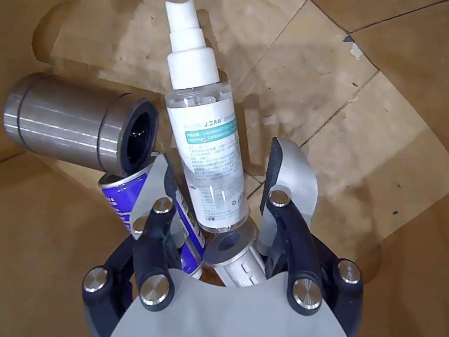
Range to the blue can seen at (121, 193)? Use cm. Answer: 12.5
Range to the white bottle? Use cm. Answer: 10.9
Range to the steel cylinder seen at (91, 126)? Use cm. Answer: 11.3
how wide the white bottle is? Use cm. Answer: 3.5
how wide the steel cylinder seen at (91, 126) is? Use cm. Answer: 4.6
